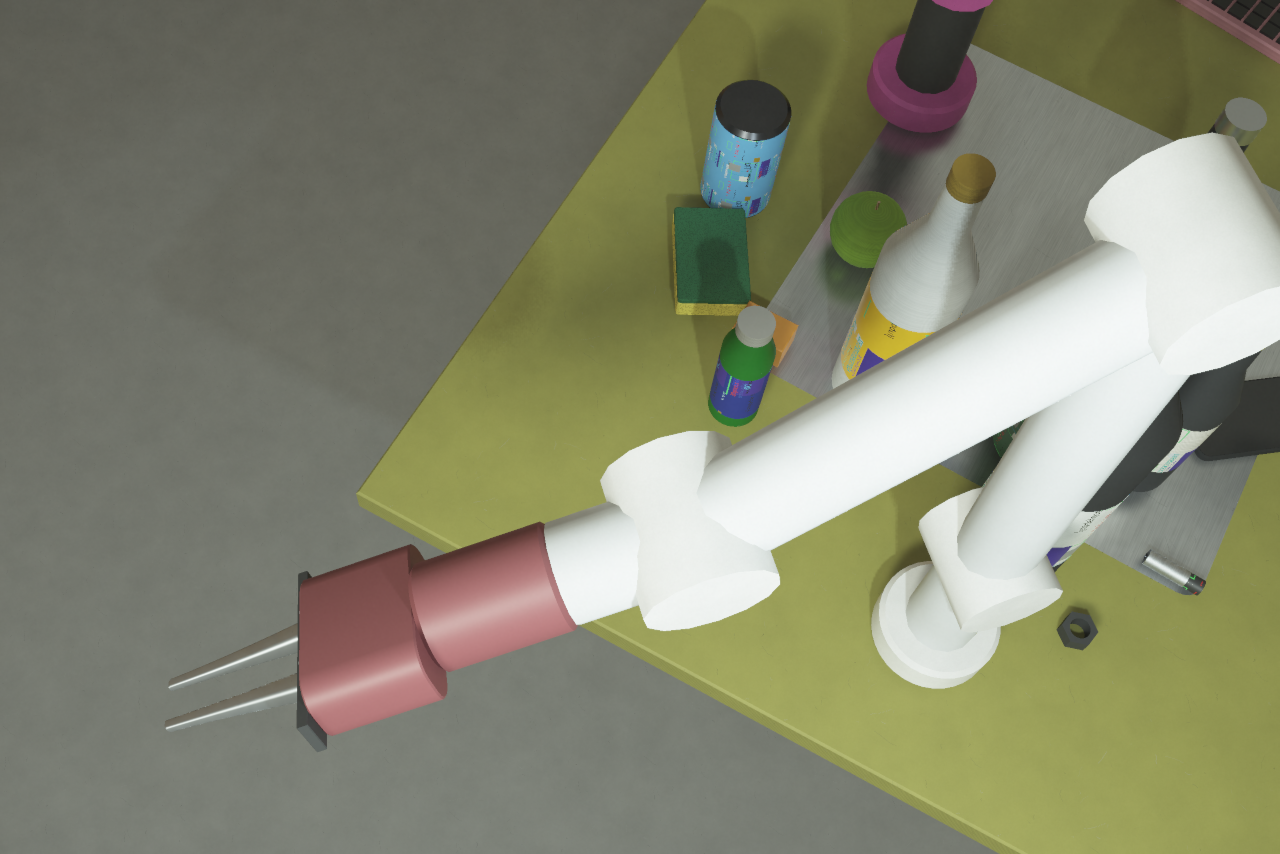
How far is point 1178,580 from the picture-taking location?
1.126 m

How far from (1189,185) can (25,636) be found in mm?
1823

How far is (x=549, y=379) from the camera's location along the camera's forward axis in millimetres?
1180

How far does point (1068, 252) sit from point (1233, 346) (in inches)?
27.34

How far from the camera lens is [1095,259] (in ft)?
2.010

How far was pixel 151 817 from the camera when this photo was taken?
1872 millimetres

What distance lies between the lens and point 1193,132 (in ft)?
4.456

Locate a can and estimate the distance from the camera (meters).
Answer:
[745, 146], 1.173 meters

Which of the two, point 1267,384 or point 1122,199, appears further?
point 1267,384

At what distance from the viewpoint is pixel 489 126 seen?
244.5 centimetres

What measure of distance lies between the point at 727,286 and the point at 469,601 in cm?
57.7

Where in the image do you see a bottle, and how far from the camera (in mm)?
(743,368), 1086 mm

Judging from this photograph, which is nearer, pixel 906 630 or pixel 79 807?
pixel 906 630

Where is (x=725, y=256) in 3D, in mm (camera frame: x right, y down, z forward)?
(76, -151, 1219)

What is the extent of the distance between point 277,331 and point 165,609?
48.7 cm

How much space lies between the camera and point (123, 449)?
2113mm

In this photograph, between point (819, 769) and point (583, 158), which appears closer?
point (819, 769)

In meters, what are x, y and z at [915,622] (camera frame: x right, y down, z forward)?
(0.210, 0.149, 1.049)

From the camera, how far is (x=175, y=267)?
226.6cm
